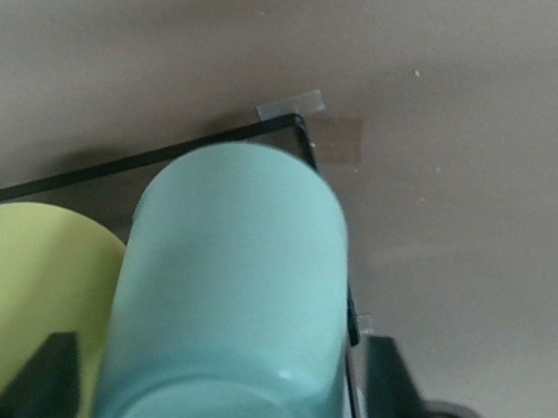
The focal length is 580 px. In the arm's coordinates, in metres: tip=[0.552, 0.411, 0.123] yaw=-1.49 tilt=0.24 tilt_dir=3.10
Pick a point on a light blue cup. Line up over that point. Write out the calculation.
Light blue cup: at (219, 402)
Spot straight below the gripper: (226, 357)
Offset right in the image ≈ 0.001 m
Offset up in the image ≈ 0.018 m (measured parallel to the ground, though from here the point appears below the landing spot)
Image right, in the arm's axes = (cos(yaw), sin(yaw)) = (cos(-1.49), sin(-1.49)) = (0.081, -0.997)
Image up, in the arm's axes = (-sin(yaw), cos(yaw)) = (0.997, 0.081)
Move = offset right × image right + offset up × image up = 0.001 × (0.081, -0.997) + 0.018 × (0.997, 0.081) = (0.018, 0.000) m
Goal = tip + move = (0.552, 0.411) + (0.018, 0.000) = (0.570, 0.411) m
Length of the move = √(0.018² + 0.000²) = 0.018 m
Already lined up (within 0.02 m)? 0.018 < 0.02, so yes
